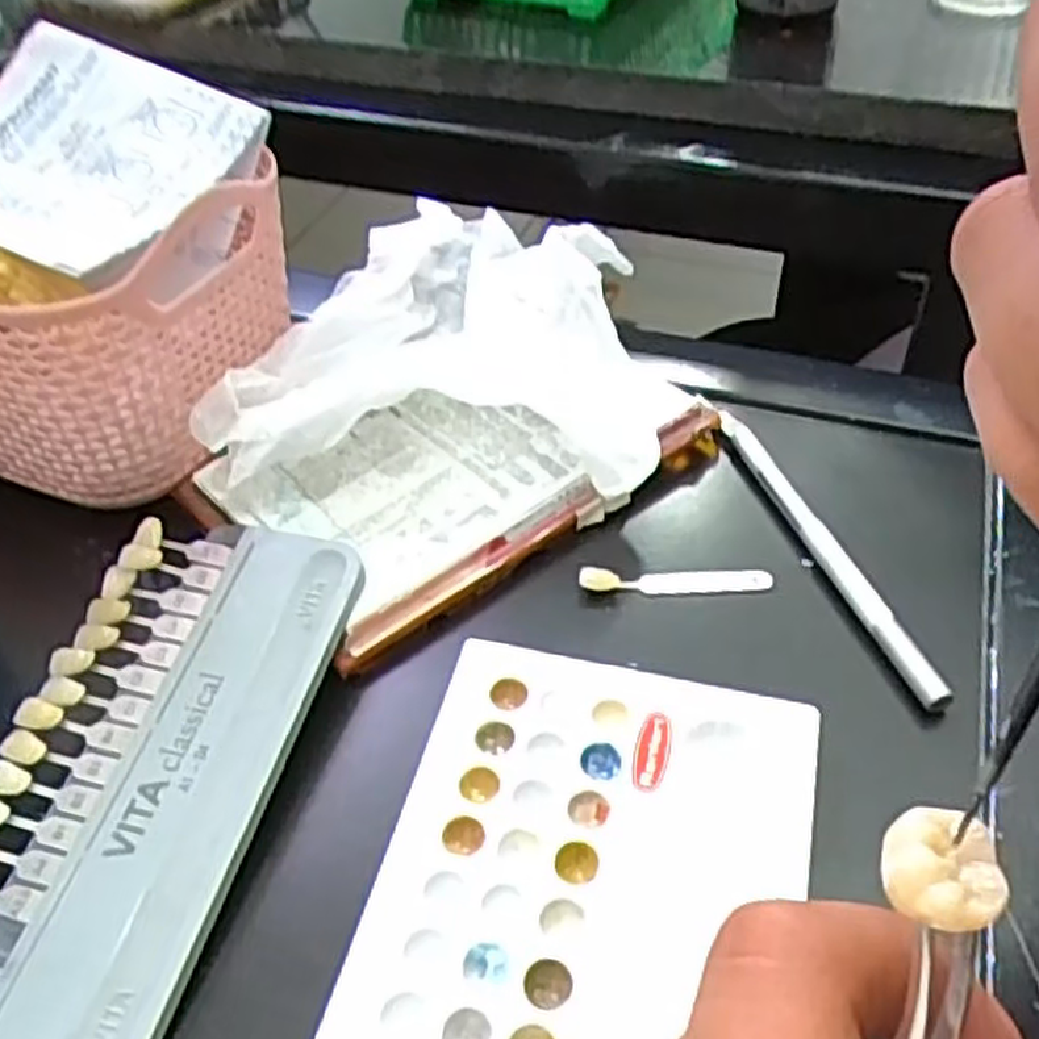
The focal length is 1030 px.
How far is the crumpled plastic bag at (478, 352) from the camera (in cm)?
32.8
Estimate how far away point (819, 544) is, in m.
0.31
